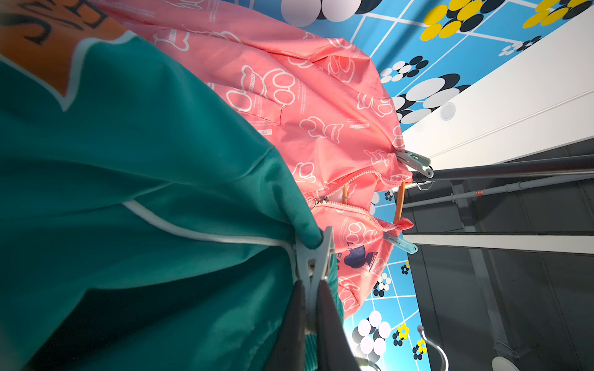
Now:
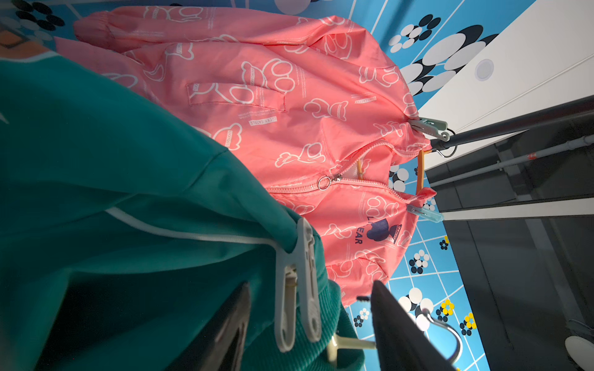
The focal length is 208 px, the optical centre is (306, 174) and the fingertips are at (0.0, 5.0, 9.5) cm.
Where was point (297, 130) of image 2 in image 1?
[291, 146]
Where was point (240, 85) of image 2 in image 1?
[238, 89]
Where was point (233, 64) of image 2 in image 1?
[233, 66]
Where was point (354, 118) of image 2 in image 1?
[346, 142]
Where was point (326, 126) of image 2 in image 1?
[320, 147]
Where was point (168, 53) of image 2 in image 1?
[158, 38]
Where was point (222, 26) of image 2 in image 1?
[225, 22]
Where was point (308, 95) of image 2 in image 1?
[306, 112]
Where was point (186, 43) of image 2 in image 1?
[181, 31]
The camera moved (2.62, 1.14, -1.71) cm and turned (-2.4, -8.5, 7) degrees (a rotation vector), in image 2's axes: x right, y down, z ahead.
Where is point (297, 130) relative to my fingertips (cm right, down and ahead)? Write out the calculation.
Same point in image 1: (291, 146)
Lens distortion: small
Corrected for the turn = (291, 146) rotated by (2.4, 8.5, -7) degrees = (318, 137)
Shift in x = 318 - 297 = 21 px
Pixels from centre = 318 - 306 = 12 px
Depth = (focal length × move right - pixels from centre × move ahead) / shift = (208 × 2.62 - 12 × (-1.71)) / 21 = (544.96 - (-20.52)) / 21 = 565.48 / 21 = 26.9 cm
Right of the camera ≈ -1.2 cm
Down from the camera ≈ -5.4 cm
From the fingertips = (right, down, depth) - fingertips = (-1.2, -5.4, 26.9) - (0.0, 5.0, 9.5) = (-1.2, -10.4, 17.4) cm
If I closed now, would that point be between the fingertips? no
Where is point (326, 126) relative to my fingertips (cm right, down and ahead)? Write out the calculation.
Same point in image 1: (320, 147)
Lens distortion: small
Corrected for the turn = (320, 147) rotated by (2.4, 8.5, -7) degrees = (348, 134)
Shift in x = 348 - 326 = 22 px
Pixels from centre = 348 - 306 = 42 px
Depth = (focal length × move right - pixels from centre × move ahead) / shift = (208 × 2.62 - 42 × (-1.71)) / 22 = (544.96 - (-71.82)) / 22 = 616.78 / 22 = 28.0 cm
Right of the camera ≈ 2.6 cm
Down from the camera ≈ -6.1 cm
From the fingertips = (right, down, depth) - fingertips = (2.6, -6.1, 28.0) - (0.0, 5.0, 9.5) = (2.6, -11.1, 18.5) cm
If I closed now, would that point be between the fingertips? no
